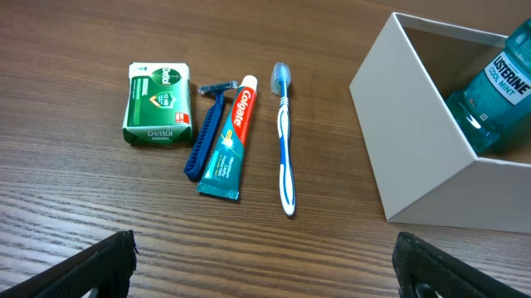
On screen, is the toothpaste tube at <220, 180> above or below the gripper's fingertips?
In the picture, the toothpaste tube at <220, 180> is above the gripper's fingertips.
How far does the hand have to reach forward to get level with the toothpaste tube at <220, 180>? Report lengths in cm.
Something like 12.2 centimetres.
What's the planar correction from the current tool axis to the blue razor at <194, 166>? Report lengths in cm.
Move 6.0 centimetres to the left and 4.2 centimetres down.
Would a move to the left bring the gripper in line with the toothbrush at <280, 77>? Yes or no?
no
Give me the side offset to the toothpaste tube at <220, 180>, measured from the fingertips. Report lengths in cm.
It comes to 3.8 centimetres to the left.
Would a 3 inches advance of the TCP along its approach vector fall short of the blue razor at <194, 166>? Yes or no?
yes
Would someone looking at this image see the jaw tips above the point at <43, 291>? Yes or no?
Yes.
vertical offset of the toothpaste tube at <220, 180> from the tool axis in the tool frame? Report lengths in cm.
It's 5.1 centimetres down in the gripper's frame.
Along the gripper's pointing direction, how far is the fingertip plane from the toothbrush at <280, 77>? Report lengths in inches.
That'd be 9.4 inches.
